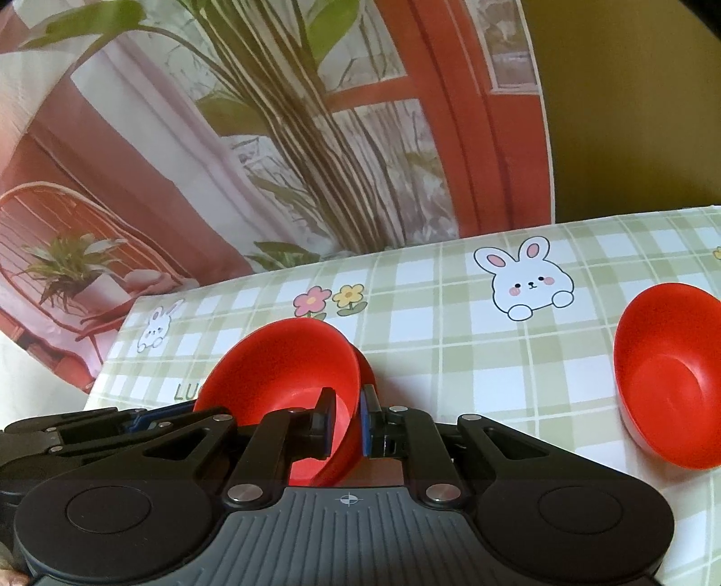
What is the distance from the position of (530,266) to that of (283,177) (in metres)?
0.260

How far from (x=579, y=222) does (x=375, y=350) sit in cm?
24.8

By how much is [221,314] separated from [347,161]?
0.231 metres

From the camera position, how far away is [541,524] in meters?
0.043

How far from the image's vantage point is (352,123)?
0.901 ft

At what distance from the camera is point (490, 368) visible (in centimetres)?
22.8

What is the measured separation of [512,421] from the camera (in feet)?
0.649

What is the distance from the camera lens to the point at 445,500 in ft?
0.176

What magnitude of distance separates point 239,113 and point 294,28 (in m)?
0.103

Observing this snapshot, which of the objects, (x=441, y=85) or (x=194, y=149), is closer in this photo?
(x=441, y=85)

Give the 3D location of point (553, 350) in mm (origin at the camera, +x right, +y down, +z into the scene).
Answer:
(151, 25, 212)

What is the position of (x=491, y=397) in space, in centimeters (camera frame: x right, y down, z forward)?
(10.1, 5.6, 21.4)

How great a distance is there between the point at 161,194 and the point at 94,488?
1.329ft

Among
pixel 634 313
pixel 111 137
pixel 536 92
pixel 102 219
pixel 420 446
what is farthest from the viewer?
pixel 102 219

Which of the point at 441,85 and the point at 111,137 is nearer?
the point at 441,85

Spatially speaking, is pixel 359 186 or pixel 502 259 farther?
pixel 359 186

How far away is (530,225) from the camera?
317mm

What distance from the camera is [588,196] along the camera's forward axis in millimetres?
277

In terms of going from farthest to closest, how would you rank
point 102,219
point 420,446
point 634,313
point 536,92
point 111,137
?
point 102,219 → point 111,137 → point 536,92 → point 634,313 → point 420,446

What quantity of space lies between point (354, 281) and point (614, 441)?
0.273m

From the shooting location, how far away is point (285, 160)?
316 mm

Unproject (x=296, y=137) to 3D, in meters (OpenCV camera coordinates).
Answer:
(-0.047, -0.172, 0.292)

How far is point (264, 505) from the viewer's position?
5.3cm
